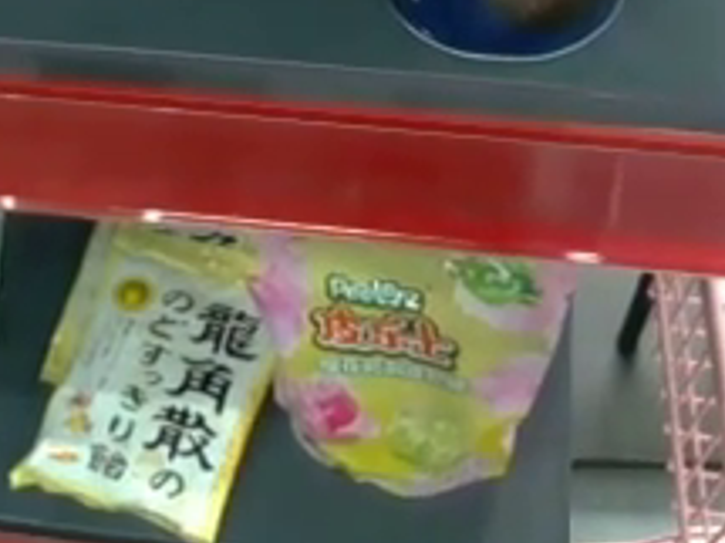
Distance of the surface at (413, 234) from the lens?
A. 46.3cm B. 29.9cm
B
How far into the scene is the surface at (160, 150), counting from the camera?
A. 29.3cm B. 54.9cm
A
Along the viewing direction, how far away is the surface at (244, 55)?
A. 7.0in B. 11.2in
B
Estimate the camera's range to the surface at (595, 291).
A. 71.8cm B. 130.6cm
B
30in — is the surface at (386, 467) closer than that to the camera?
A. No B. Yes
B
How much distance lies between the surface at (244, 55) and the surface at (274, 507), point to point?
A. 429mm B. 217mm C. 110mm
A
